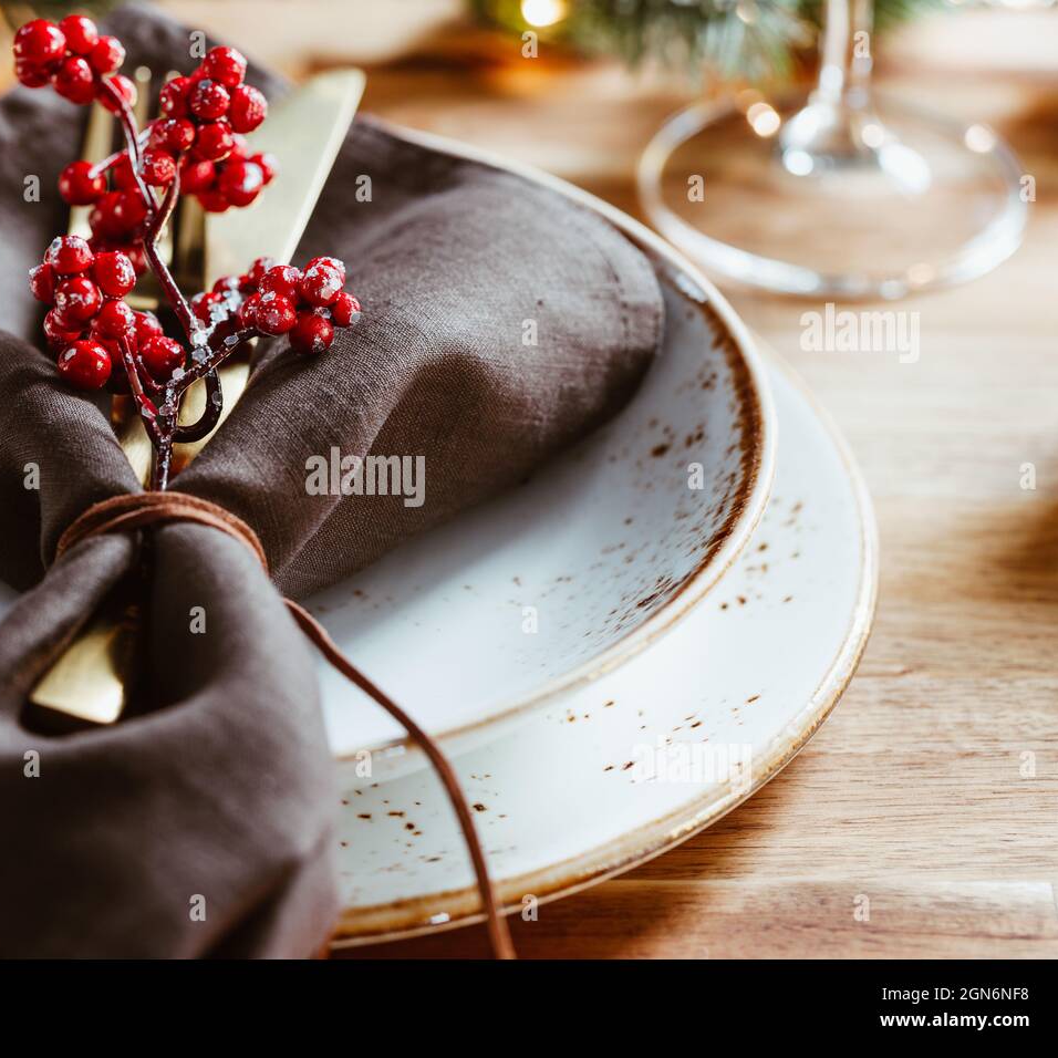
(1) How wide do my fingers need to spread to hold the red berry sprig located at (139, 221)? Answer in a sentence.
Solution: Measured across, the red berry sprig located at (139, 221) comes to 80 mm.
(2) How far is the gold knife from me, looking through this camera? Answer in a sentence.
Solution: The estimated depth of the gold knife from the camera is 425 mm.
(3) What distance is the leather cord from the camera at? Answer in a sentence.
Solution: The camera sees the leather cord at a depth of 350 mm.
